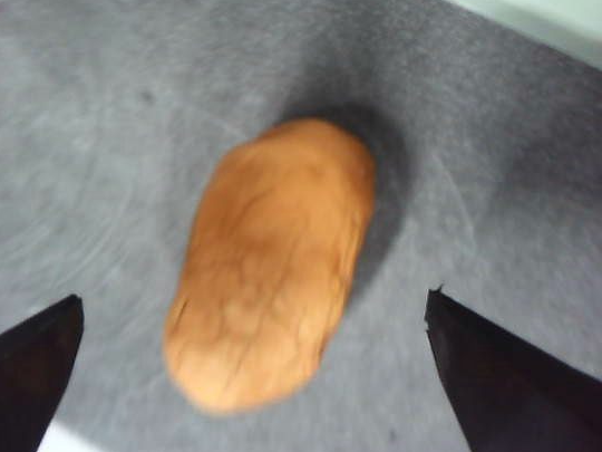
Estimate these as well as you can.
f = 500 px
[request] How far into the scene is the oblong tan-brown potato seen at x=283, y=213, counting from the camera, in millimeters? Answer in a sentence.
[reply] The camera sees the oblong tan-brown potato seen at x=283, y=213 at a depth of 129 millimeters.
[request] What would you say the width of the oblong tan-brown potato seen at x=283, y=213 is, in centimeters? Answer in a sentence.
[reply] The oblong tan-brown potato seen at x=283, y=213 is roughly 4.5 centimeters across.
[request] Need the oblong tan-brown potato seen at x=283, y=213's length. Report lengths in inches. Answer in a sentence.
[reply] The span of the oblong tan-brown potato seen at x=283, y=213 along its longest direction is 3.5 inches.
